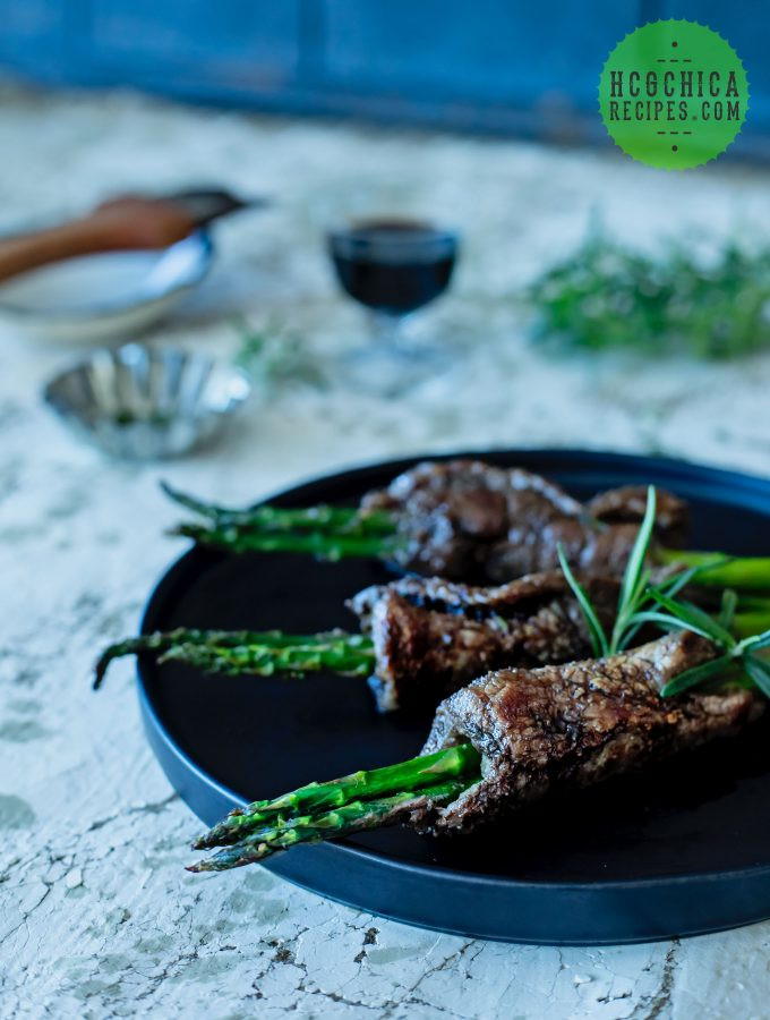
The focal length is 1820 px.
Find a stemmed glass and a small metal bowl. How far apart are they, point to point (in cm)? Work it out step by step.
Stemmed glass: pixel (393, 285), depth ~ 81.2 cm
Small metal bowl: pixel (147, 400), depth ~ 76.7 cm
Gap across the image ~ 11.7 cm
Depth gap = 81.2 - 76.7 = 4.5 cm
Straight-line distance = sqrt(gap across the image**2 + depth gap**2) = sqrt(11.7**2 + 4.5**2) = 12.5 cm
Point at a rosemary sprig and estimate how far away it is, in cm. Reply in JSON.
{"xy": [629, 589], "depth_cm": 54.7}
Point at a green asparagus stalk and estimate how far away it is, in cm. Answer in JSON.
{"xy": [347, 793], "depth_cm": 48.5}
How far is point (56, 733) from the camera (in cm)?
57.3
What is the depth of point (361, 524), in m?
0.62
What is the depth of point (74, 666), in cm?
60.7
